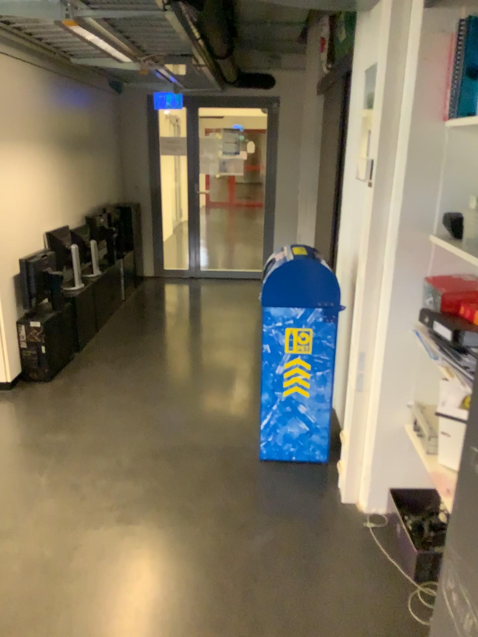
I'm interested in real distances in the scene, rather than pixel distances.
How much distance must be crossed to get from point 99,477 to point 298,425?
1.02 metres

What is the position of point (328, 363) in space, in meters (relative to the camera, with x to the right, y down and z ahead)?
(0.44, 0.25, 2.54)

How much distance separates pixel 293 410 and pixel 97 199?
3282mm

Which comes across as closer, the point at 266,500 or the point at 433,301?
the point at 433,301

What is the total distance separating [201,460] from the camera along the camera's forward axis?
8.90 feet

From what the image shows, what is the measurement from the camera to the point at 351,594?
1912 mm

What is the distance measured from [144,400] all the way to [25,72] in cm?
227

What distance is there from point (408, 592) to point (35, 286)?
2.88 metres

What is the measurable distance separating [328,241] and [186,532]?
8.91 feet

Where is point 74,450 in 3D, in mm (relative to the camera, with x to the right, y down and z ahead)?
(-871, 741, 2779)

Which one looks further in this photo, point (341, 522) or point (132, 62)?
point (132, 62)

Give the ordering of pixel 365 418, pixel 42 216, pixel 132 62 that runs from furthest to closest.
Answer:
pixel 42 216
pixel 132 62
pixel 365 418

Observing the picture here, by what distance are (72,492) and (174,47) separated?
247cm

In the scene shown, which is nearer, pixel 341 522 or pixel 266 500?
pixel 341 522

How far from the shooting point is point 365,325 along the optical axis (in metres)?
2.17

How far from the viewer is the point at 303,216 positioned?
4984mm

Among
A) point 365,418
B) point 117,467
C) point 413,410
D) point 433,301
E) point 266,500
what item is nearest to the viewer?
point 433,301

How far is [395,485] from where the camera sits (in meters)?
2.28

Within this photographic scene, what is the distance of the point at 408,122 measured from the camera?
184 centimetres

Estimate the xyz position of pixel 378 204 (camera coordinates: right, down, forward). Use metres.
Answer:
(0.57, -0.44, 2.13)

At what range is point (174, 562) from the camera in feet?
6.71

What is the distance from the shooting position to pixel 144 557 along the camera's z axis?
207cm

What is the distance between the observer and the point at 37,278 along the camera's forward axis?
3.59m
